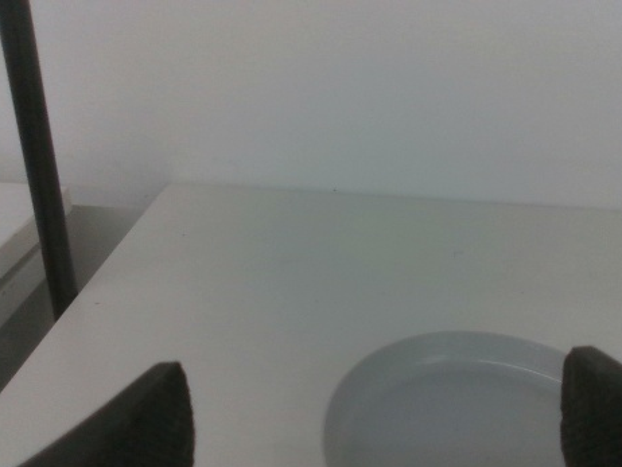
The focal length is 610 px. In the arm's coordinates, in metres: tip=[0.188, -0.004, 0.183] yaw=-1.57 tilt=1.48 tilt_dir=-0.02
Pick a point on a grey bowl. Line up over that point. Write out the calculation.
Grey bowl: at (455, 412)
Spot straight below the gripper: below the image
Error right in the image ~ 0.069 m
Error up in the image ~ 0.182 m
Image right, in the arm's axes = (cos(yaw), sin(yaw)) = (cos(-1.57), sin(-1.57)) = (0.001, -1.000)
Image up, in the arm's axes = (-sin(yaw), cos(yaw)) = (1.000, 0.001)
Move = error right * image right + error up * image up = 0.069 * (0.001, -1.000) + 0.182 * (1.000, 0.001) = (0.182, -0.069) m
New position = tip + move = (0.188, -0.004) + (0.182, -0.069) = (0.370, -0.073) m
Length of the move = sqrt(0.182**2 + (-0.069)**2) = 0.195 m
Lined up before moving (within 0.02 m)? 0.195 >= 0.02, so no
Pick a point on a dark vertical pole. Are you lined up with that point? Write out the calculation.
Dark vertical pole: at (35, 148)
Spot straight below the gripper: below the image
Error right in the image ~ -0.206 m
Error up in the image ~ 0.288 m
Image right, in the arm's axes = (cos(yaw), sin(yaw)) = (cos(-1.57), sin(-1.57)) = (0.001, -1.000)
Image up, in the arm's axes = (-sin(yaw), cos(yaw)) = (1.000, 0.001)
Move = error right * image right + error up * image up = -0.206 * (0.001, -1.000) + 0.288 * (1.000, 0.001) = (0.288, 0.206) m
New position = tip + move = (0.188, -0.004) + (0.288, 0.206) = (0.476, 0.202) m
Length of the move = sqrt(0.288**2 + 0.206**2) = 0.354 m
Lined up (within 0.02 m)? 0.354 >= 0.02, so no
